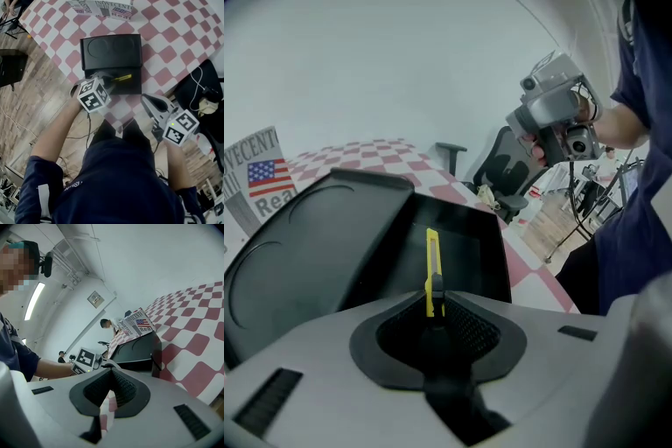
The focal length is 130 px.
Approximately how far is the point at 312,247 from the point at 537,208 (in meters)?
1.333

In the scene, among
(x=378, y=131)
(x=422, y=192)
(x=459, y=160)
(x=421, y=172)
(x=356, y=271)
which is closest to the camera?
(x=356, y=271)

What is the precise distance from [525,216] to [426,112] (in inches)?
43.65

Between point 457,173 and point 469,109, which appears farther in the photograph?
point 457,173

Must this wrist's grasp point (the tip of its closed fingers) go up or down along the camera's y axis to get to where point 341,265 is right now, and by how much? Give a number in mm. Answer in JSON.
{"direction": "up", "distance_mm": 23}

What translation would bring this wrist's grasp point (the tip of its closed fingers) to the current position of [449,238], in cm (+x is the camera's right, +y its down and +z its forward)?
(0.5, -3.2, 8.4)

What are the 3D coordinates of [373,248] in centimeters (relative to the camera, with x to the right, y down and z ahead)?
(-5.8, 1.9, 9.2)

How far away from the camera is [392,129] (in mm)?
612

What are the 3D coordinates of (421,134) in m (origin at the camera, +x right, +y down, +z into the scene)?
(-0.156, -0.561, 0.717)

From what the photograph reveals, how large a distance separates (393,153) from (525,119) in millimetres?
493

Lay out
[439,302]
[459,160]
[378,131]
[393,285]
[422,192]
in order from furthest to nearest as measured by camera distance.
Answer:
[459,160] > [378,131] > [422,192] > [393,285] > [439,302]

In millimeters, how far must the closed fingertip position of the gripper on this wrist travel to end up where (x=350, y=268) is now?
77

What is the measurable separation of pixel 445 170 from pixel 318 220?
355mm

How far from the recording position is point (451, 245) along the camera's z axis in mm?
186

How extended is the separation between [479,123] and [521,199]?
68.0 cm

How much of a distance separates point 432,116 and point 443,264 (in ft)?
2.862

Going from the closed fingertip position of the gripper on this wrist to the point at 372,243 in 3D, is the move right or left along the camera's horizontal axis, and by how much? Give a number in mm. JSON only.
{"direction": "left", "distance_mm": 57}

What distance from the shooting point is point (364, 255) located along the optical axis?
0.086 meters

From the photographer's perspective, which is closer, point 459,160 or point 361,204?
point 361,204

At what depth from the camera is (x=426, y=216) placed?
0.189 metres

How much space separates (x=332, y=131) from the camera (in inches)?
17.40

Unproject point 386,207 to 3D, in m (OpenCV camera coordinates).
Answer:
(-0.063, -0.017, 0.126)

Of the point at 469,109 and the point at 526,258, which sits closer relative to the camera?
the point at 526,258

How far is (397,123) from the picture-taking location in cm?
60.2

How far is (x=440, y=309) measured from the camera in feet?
0.337

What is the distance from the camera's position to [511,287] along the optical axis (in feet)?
0.526

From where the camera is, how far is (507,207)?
21.32 inches
